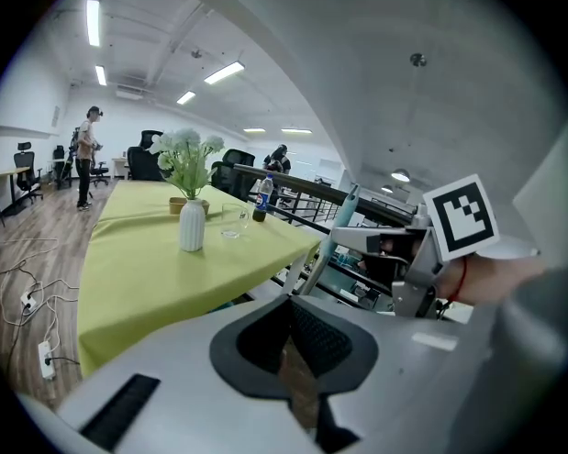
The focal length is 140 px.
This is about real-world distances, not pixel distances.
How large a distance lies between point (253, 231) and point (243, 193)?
68.5cm

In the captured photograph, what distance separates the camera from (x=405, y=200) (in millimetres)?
4917

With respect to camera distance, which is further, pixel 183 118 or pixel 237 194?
pixel 183 118

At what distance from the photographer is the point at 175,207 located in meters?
0.44

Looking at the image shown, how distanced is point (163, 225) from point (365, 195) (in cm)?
721.9

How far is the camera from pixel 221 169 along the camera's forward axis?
49.48 inches

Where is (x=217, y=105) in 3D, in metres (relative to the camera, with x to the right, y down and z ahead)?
(-2.304, -4.251, 3.611)

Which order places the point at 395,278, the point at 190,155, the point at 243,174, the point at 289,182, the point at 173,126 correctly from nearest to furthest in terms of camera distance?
the point at 395,278, the point at 190,155, the point at 289,182, the point at 243,174, the point at 173,126

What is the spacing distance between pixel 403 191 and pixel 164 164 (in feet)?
23.46

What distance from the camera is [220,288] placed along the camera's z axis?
24.6 cm

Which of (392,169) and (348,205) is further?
(392,169)

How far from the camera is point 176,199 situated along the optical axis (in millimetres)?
490

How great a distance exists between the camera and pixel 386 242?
5.30 inches

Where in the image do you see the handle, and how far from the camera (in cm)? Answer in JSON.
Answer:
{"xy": [330, 242], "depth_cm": 20.5}

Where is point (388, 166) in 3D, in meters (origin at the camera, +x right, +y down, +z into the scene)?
(3.686, -2.142, 3.967)

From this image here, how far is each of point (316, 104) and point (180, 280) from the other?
2.29m

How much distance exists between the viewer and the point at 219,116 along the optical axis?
14.056 ft

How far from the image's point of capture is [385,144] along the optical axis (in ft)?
9.36
